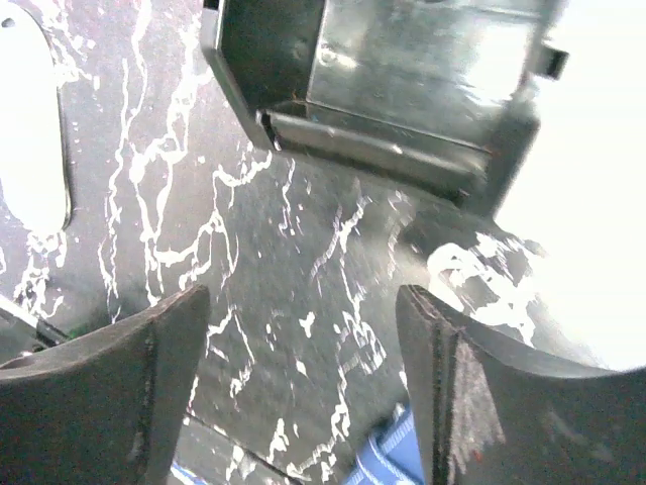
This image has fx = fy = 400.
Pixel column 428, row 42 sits 185 millimetres from the camera.
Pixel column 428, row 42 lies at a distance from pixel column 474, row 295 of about 127 millimetres.
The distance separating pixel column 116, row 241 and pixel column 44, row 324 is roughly 153 millimetres.
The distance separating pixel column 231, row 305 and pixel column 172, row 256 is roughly 58 millimetres.
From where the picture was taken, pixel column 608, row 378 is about 44 millimetres away.
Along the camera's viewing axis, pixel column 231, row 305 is 277 millimetres out.
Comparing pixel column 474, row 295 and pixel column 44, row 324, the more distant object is pixel column 44, row 324.
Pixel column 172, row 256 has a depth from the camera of 287 millimetres.
